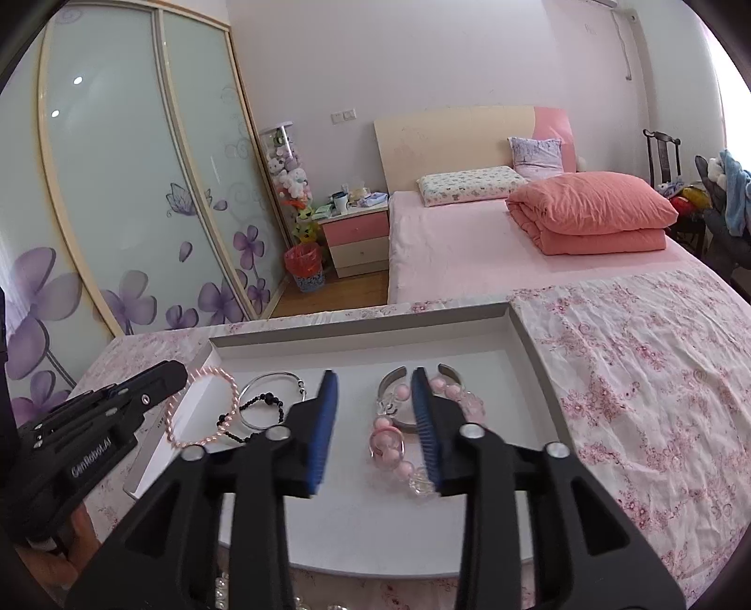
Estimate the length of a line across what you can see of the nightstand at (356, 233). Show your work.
True size ≈ 45.0 cm
Edge pixels: (352, 209), (365, 273)
Apparent size = √((365 - 352)² + (273 - 209)²) = 65 px
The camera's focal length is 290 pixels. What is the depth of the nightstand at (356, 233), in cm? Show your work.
Distance = focal length × true size / apparent size = 290 × 45.0 / 65 = 200.8 cm
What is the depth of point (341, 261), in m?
1.982
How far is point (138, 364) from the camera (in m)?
0.347
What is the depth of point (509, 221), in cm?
122.4
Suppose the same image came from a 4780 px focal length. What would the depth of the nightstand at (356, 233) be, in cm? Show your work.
Distance = focal length × true size / apparent size = 4780 × 45.0 / 65 = 3309.2 cm
